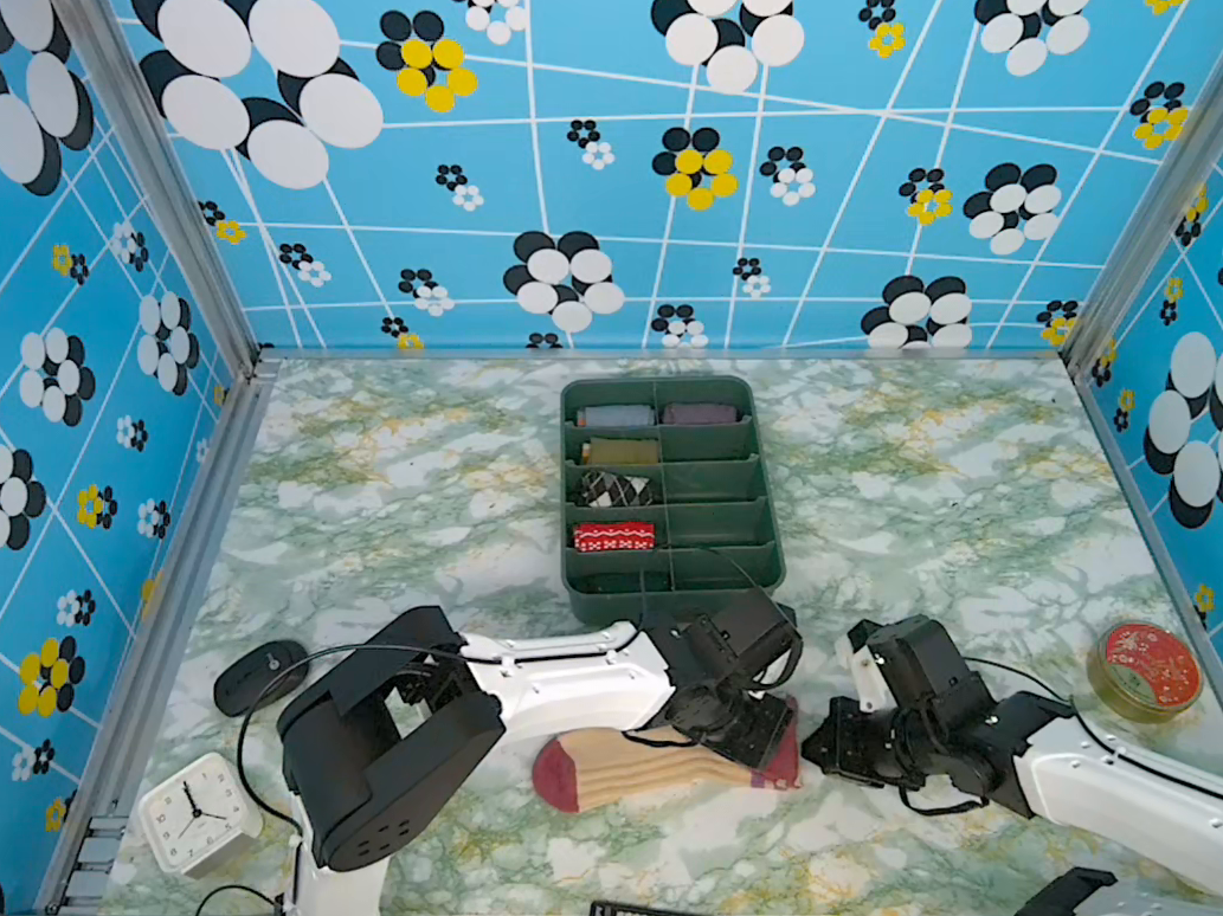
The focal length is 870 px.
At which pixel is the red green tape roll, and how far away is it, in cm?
(1152, 664), 89.5 cm
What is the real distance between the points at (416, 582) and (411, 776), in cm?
55.1
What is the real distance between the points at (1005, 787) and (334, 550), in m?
0.738
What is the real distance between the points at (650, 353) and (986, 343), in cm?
48.3
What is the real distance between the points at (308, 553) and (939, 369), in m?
0.863
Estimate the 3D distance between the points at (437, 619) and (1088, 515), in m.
0.869
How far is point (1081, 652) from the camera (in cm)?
94.1
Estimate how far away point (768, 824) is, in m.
0.836
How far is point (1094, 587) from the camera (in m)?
0.995
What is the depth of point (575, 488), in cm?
102.4
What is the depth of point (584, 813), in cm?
83.7
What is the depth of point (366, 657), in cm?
50.5
